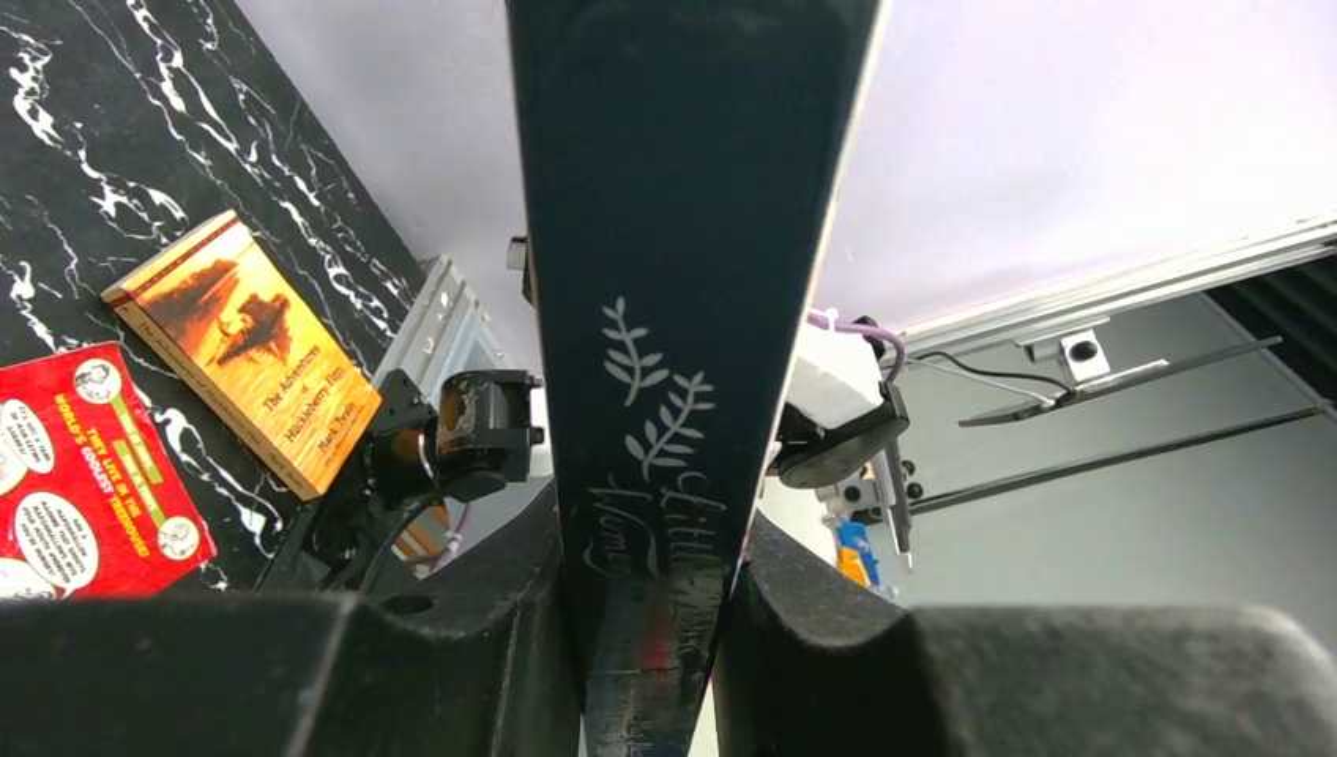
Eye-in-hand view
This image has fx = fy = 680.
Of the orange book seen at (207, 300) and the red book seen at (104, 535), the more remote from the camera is the orange book.
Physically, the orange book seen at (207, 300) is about 7 inches in length.
